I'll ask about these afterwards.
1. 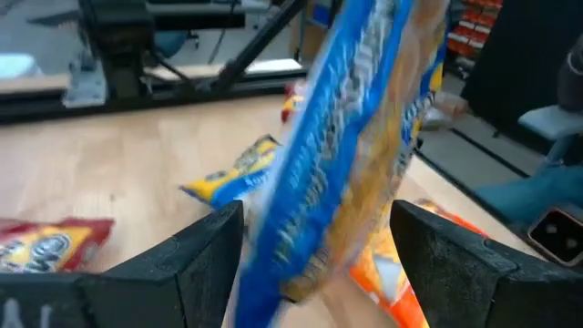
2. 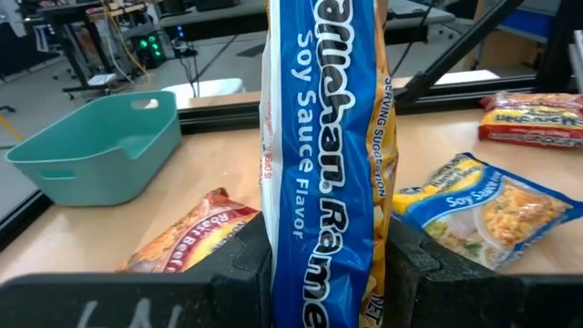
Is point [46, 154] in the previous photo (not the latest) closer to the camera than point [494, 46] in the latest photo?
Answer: Yes
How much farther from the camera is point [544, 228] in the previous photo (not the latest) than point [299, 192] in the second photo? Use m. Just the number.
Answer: 0.219
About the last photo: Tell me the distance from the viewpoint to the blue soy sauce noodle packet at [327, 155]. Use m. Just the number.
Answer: 0.068
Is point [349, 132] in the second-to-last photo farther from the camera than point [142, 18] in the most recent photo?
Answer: No
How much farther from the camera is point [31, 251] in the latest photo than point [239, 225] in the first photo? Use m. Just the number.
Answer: 0.216
